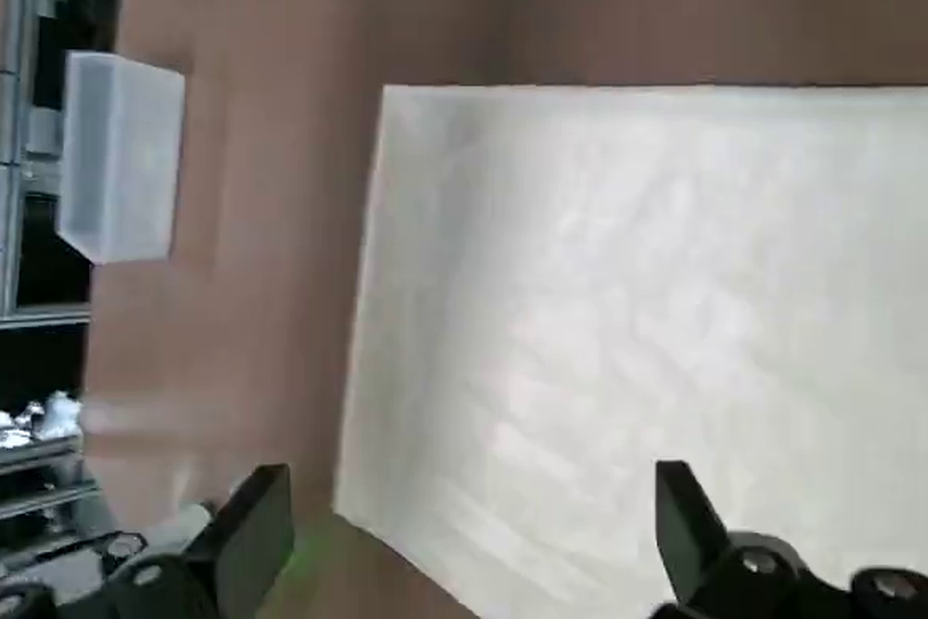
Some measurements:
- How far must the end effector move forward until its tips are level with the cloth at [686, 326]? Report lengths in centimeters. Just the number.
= 26.2
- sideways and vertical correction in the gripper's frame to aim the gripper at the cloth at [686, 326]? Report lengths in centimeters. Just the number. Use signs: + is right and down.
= +12.6, +2.9
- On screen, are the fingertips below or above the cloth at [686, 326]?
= below
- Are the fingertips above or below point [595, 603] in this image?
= above
